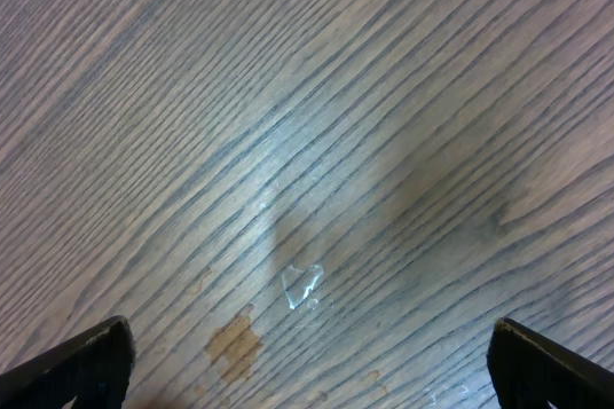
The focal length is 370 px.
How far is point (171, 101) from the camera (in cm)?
20.3
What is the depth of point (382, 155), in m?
0.189
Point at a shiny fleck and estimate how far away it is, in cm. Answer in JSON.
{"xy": [304, 282], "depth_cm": 20.0}
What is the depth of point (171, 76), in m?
0.202
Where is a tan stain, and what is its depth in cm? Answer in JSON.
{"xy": [233, 343], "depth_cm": 20.9}
